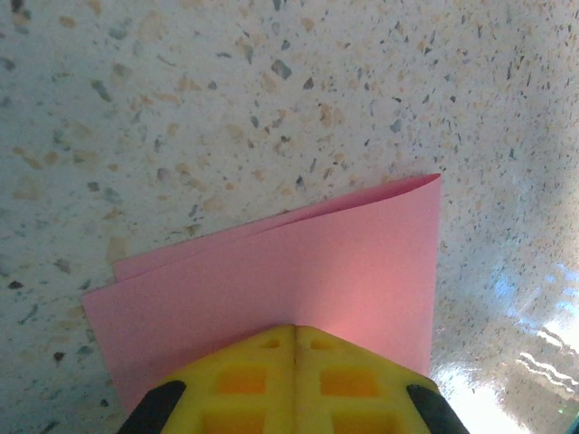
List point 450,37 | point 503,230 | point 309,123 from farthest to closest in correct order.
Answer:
point 503,230 → point 450,37 → point 309,123

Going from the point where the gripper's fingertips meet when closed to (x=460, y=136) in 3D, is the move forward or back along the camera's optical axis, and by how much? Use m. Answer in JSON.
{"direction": "forward", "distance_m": 0.025}

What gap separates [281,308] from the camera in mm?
90

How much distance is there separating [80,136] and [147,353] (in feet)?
0.14

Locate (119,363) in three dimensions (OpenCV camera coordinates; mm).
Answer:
(-34, 29, 69)

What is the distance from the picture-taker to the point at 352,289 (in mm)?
104

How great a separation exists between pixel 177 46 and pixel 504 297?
177 mm

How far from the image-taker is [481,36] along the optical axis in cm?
11.2

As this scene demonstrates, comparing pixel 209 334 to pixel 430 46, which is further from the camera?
pixel 430 46

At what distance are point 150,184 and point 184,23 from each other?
29 millimetres

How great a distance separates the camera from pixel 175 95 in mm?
64

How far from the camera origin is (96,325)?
6.5 centimetres

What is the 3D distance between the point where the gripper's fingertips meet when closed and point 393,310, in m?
0.04

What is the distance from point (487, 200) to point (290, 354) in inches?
4.19

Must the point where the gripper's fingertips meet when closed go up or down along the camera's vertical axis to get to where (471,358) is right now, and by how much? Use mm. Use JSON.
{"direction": "down", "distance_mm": 32}

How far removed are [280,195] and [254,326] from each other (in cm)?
3.3

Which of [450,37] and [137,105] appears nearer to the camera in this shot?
[137,105]

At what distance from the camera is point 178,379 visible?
65mm

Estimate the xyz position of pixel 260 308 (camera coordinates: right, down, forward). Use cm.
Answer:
(-0.7, 2.2, 8.5)

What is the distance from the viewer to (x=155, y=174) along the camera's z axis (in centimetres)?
6.5

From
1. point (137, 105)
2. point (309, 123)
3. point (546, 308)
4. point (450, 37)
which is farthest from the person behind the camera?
point (546, 308)

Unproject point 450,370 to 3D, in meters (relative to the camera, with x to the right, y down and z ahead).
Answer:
(0.070, 0.067, 0.153)

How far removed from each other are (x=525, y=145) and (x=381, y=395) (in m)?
0.13

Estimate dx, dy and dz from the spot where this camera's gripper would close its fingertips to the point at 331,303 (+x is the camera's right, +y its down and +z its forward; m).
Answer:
(0.011, -0.010, 0.007)

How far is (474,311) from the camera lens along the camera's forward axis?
15.3cm

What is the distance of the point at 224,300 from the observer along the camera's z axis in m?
0.08
